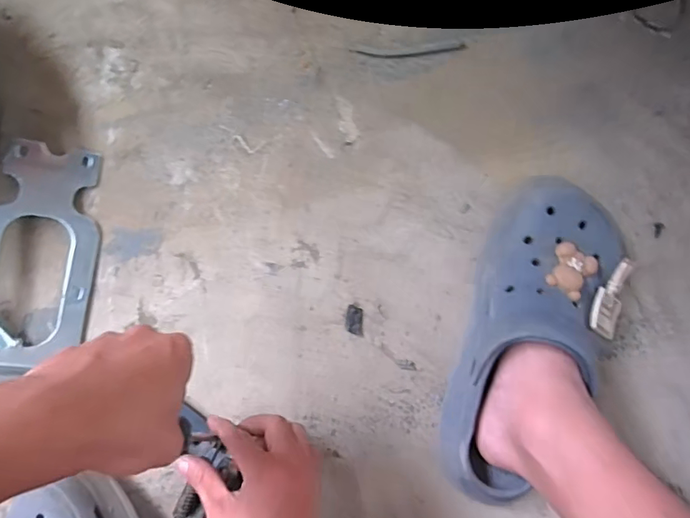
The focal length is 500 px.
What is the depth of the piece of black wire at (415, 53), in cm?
48.7
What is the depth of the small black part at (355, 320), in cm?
45.5
